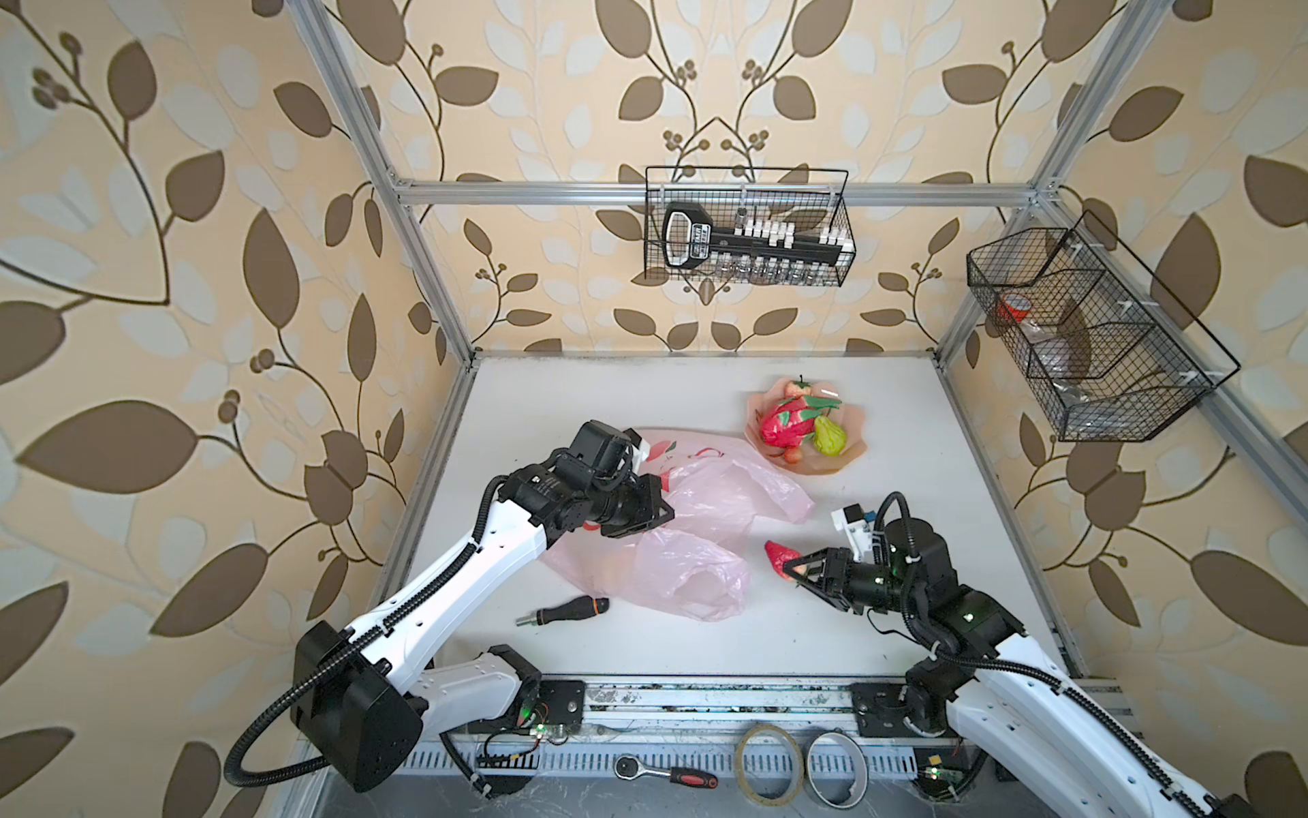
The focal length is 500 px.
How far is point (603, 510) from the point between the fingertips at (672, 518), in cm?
15.8
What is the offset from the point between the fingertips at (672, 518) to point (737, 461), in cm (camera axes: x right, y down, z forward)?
10.9, -7.6, 9.0
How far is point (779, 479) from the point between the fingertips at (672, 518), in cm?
20.6
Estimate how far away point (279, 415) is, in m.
0.698
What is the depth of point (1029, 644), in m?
0.540
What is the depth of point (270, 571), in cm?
67.7
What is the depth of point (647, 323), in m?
1.196
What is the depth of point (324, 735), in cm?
41.9
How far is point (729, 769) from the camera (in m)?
0.710
